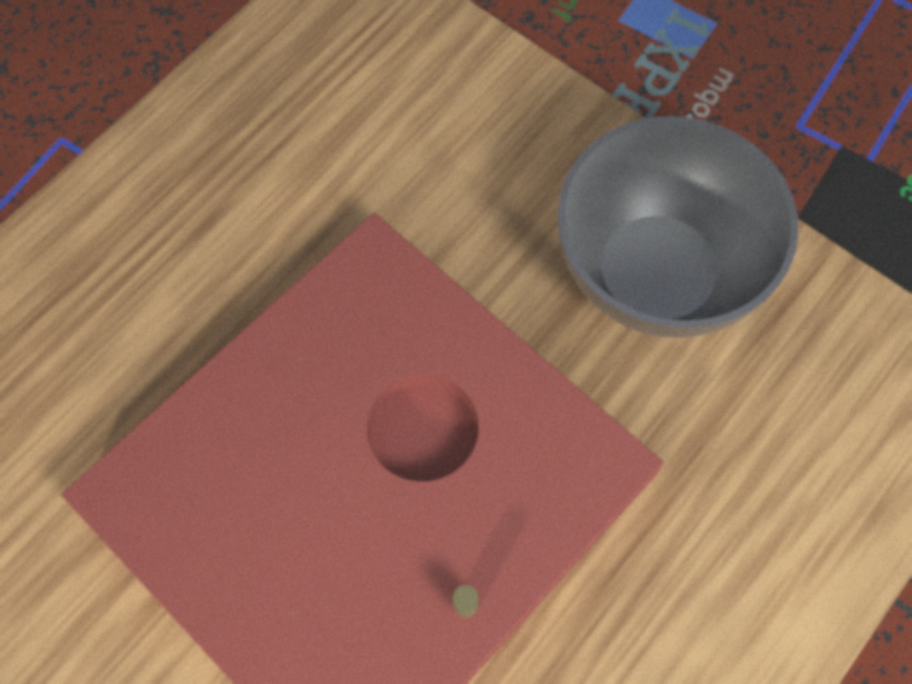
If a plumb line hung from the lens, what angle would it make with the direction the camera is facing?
22°
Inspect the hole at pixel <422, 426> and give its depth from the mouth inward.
12 mm
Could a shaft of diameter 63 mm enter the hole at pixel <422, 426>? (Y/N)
N
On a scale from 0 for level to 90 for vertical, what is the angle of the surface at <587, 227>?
58°
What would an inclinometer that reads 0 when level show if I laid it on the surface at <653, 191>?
55°
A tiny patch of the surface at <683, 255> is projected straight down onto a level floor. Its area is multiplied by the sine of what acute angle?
90°
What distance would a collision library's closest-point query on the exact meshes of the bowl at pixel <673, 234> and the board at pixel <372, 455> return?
27 mm
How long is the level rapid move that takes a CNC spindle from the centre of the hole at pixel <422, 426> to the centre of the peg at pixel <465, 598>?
65 mm
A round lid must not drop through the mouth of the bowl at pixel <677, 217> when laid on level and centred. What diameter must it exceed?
82 mm
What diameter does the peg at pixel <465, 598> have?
8 mm
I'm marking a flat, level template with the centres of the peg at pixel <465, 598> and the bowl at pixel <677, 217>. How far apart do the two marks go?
157 mm
